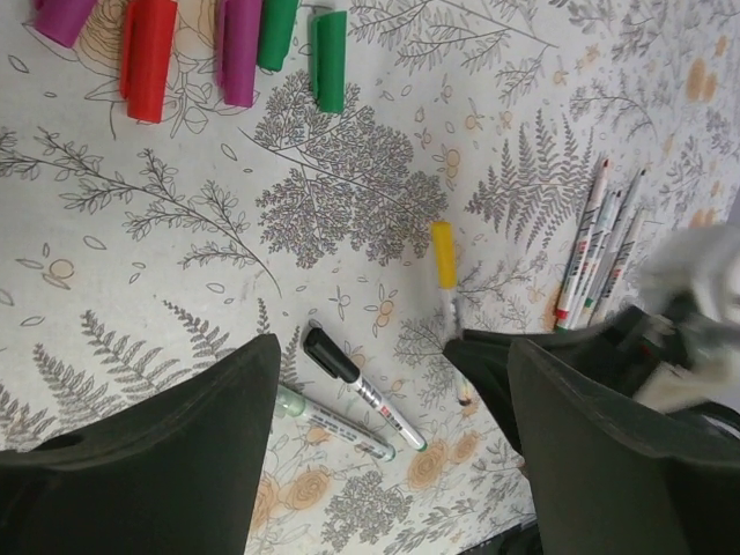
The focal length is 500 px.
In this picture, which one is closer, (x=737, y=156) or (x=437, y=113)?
(x=437, y=113)

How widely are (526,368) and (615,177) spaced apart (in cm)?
35.7

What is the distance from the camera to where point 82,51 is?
17.3cm

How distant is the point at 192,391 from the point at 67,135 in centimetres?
12.6

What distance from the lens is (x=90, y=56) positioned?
6.87 inches

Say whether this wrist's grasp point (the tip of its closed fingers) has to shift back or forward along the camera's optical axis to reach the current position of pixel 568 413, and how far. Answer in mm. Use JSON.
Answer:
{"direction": "back", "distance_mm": 56}

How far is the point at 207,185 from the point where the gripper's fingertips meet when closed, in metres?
0.11

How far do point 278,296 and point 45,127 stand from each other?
0.375 ft

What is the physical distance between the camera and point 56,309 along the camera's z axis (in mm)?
191

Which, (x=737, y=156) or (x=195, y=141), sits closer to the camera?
(x=195, y=141)

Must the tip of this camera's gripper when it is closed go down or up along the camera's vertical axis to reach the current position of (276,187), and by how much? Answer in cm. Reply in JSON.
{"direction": "up", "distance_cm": 6.1}

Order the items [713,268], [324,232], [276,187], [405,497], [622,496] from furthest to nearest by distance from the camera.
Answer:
[405,497] → [324,232] → [276,187] → [713,268] → [622,496]

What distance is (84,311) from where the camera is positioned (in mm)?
197

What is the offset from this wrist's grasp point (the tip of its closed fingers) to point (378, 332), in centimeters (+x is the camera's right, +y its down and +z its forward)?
(-0.3, 1.2, 14.7)

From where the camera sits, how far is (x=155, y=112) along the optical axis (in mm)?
182

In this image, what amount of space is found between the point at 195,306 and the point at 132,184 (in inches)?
2.29

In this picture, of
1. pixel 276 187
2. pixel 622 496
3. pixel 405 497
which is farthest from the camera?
pixel 405 497

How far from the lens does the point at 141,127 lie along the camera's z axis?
190 mm

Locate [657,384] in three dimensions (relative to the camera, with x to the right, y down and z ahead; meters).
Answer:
(0.120, 0.045, 0.198)

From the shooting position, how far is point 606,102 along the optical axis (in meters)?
0.37

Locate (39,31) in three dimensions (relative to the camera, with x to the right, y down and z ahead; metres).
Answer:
(-0.101, -0.075, 0.159)

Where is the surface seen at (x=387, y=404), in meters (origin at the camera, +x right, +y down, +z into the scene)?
(0.012, 0.078, 0.306)

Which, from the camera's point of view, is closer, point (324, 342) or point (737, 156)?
point (324, 342)

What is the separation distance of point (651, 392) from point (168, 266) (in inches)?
8.21

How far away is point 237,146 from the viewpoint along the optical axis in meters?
0.21

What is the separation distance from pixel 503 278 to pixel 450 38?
167mm

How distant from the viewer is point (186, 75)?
0.636 feet
